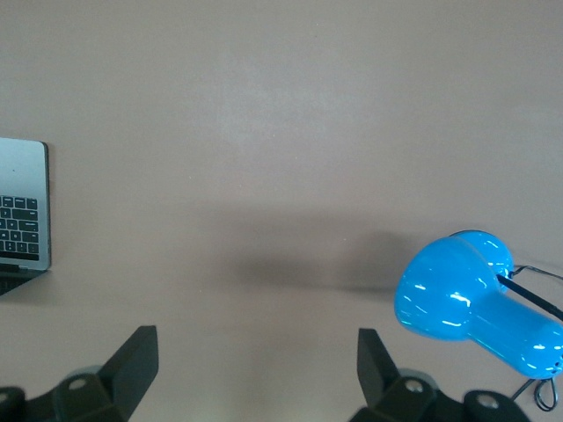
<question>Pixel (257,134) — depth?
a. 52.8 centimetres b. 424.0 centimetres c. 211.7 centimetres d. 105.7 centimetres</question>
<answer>a</answer>
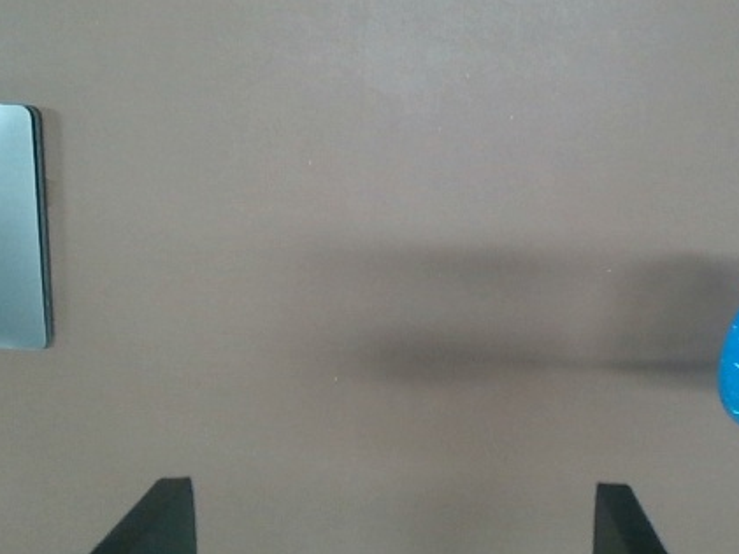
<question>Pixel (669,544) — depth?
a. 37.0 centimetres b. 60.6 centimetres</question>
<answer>b</answer>
